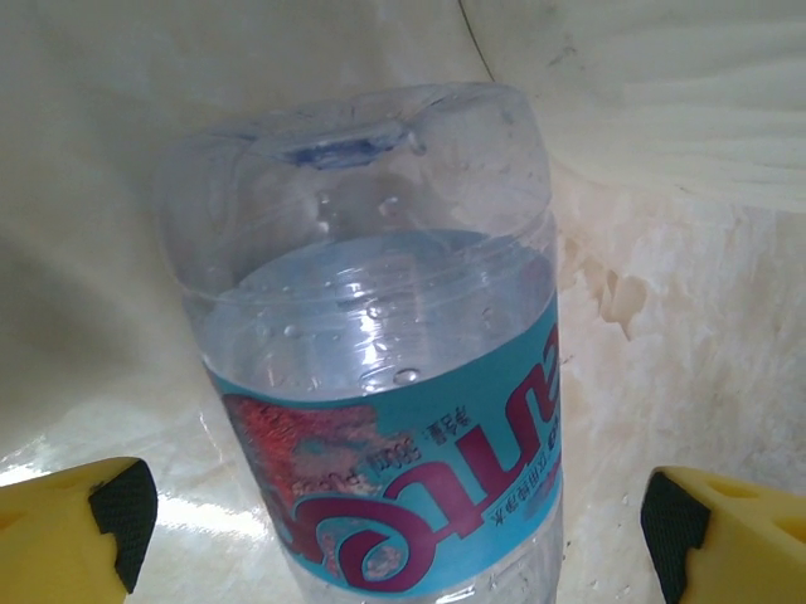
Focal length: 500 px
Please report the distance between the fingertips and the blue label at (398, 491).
1.6 cm

